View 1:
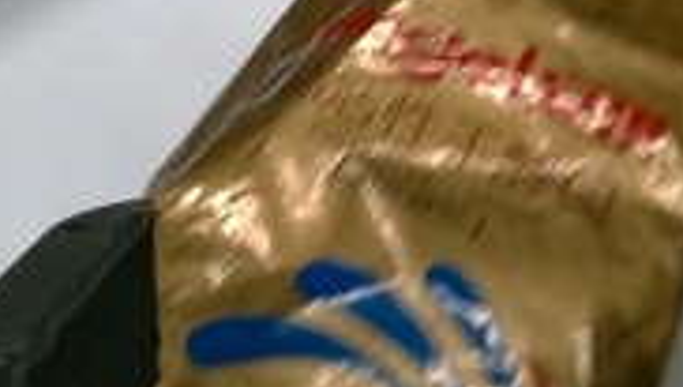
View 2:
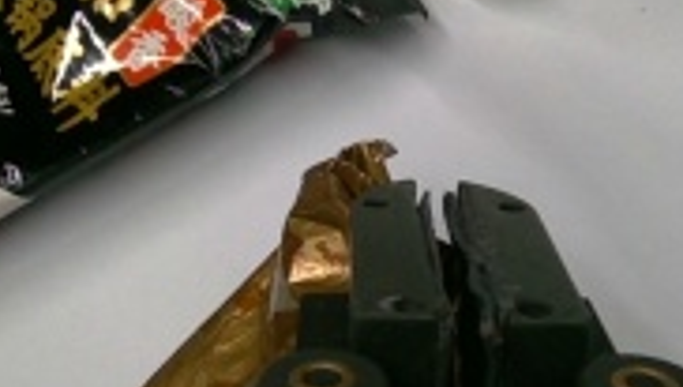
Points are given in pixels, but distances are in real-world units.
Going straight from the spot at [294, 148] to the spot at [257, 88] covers 2.5 cm.
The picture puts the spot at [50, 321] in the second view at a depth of 20.3 cm.
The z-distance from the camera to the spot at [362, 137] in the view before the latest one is 12.8 cm.
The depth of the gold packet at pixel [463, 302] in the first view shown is 11.4 cm.
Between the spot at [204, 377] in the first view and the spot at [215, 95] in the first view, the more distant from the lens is the spot at [215, 95] in the first view.
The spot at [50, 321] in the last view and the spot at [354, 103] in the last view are 9.7 cm apart.
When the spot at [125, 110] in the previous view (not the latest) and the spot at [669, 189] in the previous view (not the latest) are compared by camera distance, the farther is the spot at [125, 110] in the previous view (not the latest).
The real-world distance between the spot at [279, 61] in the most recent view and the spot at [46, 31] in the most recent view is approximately 6.4 cm.
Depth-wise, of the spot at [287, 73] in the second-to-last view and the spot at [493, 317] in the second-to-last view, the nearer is the spot at [493, 317] in the second-to-last view.
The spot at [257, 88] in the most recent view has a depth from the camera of 23.3 cm.
